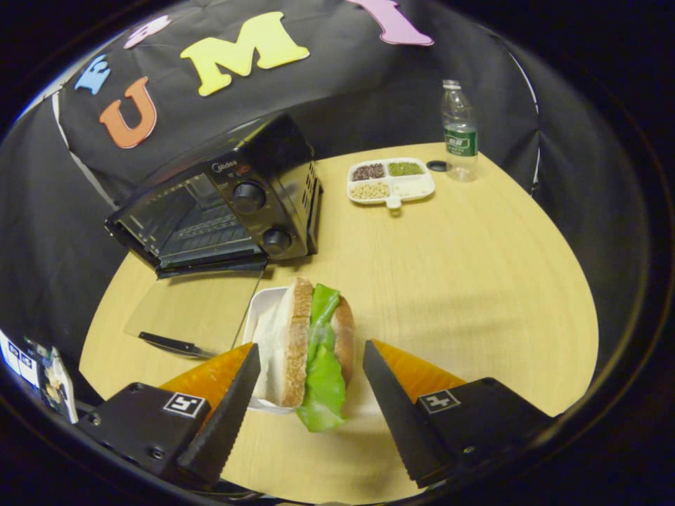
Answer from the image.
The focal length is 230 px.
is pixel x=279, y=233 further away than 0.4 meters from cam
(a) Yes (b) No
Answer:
b
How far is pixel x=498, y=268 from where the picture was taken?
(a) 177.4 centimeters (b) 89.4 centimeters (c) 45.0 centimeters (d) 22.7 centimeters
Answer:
d
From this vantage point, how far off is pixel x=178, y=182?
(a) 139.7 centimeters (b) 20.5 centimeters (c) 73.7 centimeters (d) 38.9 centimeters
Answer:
b
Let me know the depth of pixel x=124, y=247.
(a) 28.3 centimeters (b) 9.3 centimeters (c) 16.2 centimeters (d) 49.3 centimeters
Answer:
a
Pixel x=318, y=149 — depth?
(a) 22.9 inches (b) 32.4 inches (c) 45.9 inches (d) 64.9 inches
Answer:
a
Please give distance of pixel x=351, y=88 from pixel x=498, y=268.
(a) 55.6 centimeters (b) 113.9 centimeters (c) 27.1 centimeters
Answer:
a
